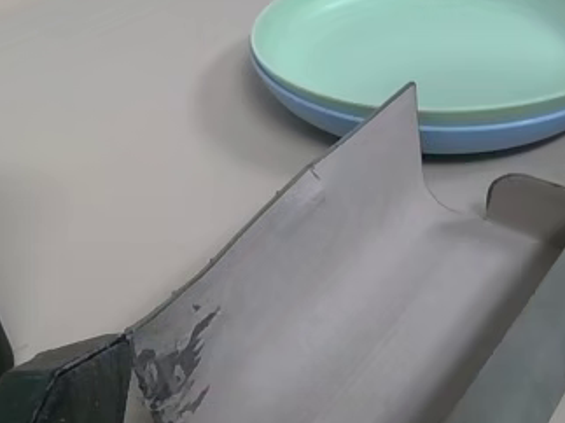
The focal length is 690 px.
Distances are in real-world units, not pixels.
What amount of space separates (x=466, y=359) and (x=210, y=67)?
23.8 cm

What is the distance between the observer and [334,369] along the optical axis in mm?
199

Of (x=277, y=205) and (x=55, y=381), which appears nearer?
(x=55, y=381)

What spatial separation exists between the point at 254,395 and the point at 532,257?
107 mm

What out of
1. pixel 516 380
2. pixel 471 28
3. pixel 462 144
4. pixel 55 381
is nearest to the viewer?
pixel 55 381

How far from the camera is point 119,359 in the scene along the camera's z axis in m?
0.100

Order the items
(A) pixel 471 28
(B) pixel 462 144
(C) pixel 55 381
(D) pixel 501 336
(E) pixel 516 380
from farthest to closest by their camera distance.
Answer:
1. (A) pixel 471 28
2. (B) pixel 462 144
3. (D) pixel 501 336
4. (E) pixel 516 380
5. (C) pixel 55 381

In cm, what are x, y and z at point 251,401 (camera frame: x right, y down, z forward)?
(-0.8, 5.1, 18.1)

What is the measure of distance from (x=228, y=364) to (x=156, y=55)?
261 mm

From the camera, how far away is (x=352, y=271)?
8.51 inches

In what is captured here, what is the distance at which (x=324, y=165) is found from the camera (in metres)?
0.193

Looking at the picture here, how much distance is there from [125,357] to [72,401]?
2.6 cm

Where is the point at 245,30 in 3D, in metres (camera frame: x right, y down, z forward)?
(-0.021, -0.106, 0.418)

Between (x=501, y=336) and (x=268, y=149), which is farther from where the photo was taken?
(x=268, y=149)

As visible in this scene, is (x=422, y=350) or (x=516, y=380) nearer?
(x=516, y=380)

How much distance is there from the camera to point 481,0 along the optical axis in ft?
1.313

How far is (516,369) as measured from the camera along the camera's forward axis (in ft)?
0.524

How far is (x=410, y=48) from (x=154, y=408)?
0.877ft

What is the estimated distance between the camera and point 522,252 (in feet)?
0.755

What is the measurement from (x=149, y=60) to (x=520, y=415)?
30.2 cm

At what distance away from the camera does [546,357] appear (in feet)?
0.542

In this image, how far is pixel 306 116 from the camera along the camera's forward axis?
0.297 metres

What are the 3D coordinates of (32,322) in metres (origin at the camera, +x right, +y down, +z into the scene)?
(-0.086, 0.039, 0.237)
